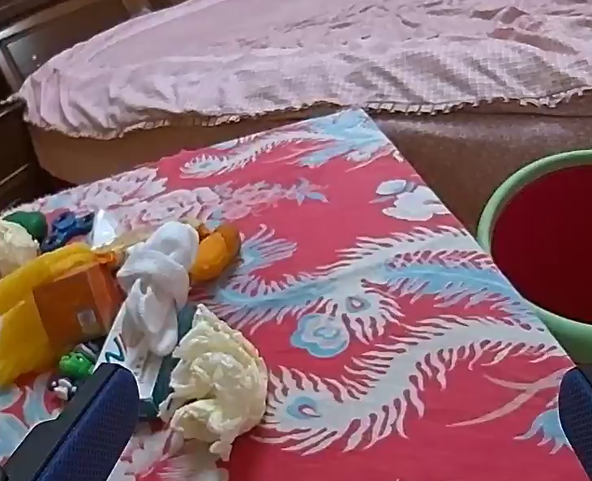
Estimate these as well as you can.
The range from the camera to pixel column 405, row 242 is 343mm.
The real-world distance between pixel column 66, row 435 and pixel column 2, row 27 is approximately 2258mm.
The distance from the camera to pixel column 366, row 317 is 293mm.
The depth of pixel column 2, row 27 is 1738mm.
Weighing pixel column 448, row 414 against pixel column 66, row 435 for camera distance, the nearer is pixel column 66, row 435.
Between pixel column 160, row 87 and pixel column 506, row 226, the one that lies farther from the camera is pixel column 160, row 87.
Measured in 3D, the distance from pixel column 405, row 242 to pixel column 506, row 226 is 114mm.
